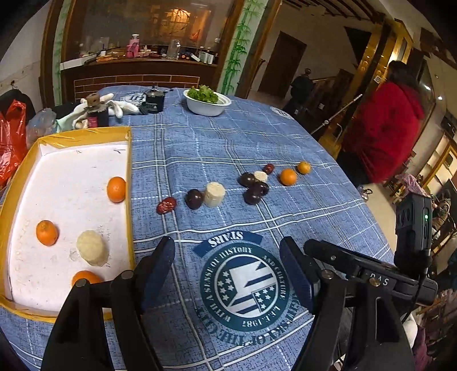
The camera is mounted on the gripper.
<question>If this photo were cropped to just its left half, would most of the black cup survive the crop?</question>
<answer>Yes</answer>
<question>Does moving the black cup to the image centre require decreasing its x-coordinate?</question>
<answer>No</answer>
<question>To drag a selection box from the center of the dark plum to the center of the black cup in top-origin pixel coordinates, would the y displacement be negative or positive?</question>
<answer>Negative</answer>
